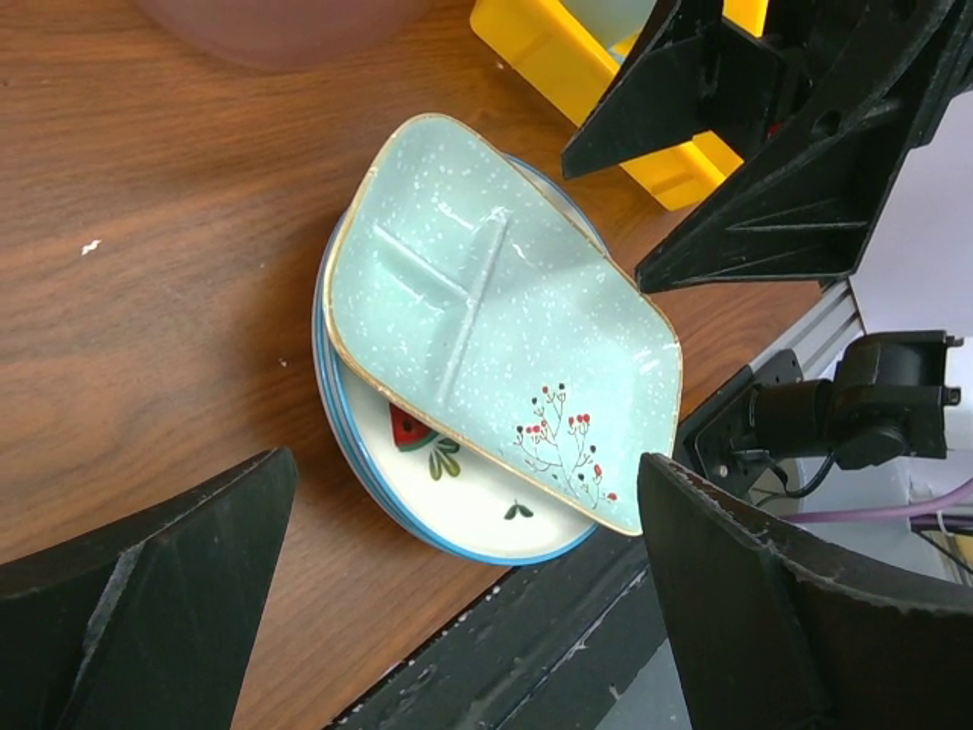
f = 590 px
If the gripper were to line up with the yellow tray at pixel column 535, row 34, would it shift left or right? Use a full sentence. The side of the gripper that the yellow tray at pixel column 535, row 34 is on is the right.
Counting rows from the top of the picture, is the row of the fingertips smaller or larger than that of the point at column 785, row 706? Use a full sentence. The row number is smaller for the fingertips.
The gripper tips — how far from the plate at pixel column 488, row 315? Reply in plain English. Straight-line range from the fingertips to the plate at pixel column 488, row 315: 0.141 m.
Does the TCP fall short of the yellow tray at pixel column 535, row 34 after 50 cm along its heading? No
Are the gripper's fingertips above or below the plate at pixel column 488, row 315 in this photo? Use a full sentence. The gripper's fingertips appear below the plate at pixel column 488, row 315 in the photo.
